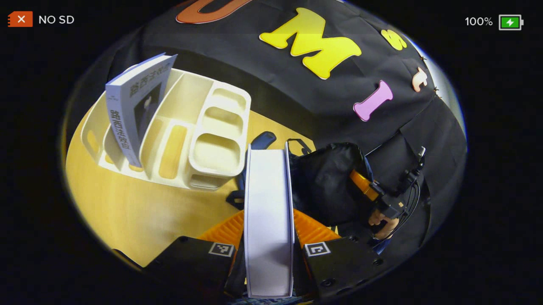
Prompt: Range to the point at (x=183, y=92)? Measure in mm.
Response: 251mm

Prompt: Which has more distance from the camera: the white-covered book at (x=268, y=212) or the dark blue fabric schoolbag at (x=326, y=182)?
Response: The dark blue fabric schoolbag

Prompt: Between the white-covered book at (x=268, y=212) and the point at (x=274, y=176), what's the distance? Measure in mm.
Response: 36mm

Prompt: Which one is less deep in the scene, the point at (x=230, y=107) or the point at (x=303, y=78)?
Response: The point at (x=230, y=107)

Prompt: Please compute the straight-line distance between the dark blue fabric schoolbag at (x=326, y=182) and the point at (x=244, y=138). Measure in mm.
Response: 287mm

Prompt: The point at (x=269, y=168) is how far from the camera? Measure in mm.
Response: 124mm

